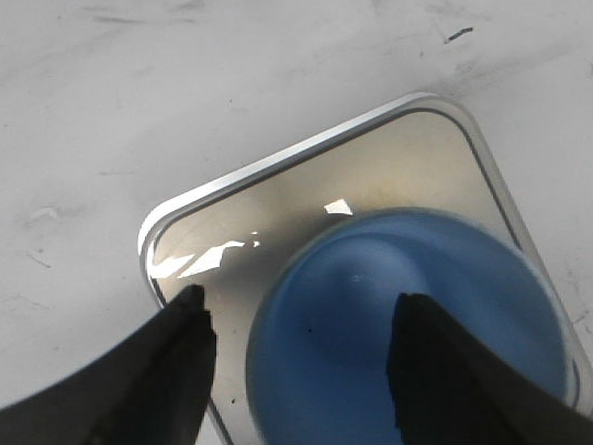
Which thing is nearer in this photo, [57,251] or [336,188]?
[336,188]

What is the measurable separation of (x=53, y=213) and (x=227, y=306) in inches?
3.69

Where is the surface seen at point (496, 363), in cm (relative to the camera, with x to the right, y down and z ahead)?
(3.4, 2.4, 9.1)

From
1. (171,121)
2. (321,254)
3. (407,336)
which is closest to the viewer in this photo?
(407,336)

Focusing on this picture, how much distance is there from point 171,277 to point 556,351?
133 millimetres

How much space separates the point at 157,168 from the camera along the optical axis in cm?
23.8

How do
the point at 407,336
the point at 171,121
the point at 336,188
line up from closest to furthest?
the point at 407,336, the point at 336,188, the point at 171,121

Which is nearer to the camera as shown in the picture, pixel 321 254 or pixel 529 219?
pixel 321 254

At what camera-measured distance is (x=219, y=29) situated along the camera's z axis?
0.783 feet

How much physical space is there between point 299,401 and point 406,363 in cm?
3.5

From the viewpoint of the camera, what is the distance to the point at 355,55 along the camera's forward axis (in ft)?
0.79

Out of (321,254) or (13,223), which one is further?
(13,223)

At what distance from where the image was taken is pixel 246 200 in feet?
0.66

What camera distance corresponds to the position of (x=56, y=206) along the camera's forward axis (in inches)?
9.40

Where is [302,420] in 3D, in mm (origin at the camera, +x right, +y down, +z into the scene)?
(2, 49, 137)

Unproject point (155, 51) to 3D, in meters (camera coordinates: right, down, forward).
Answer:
(-0.062, -0.076, 0.238)

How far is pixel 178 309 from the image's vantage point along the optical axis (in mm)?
109

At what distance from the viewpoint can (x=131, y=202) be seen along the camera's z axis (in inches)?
9.40

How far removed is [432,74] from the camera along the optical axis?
24.1 centimetres

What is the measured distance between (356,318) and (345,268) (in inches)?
0.70

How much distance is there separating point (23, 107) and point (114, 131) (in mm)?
40

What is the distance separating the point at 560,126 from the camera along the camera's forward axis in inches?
9.60
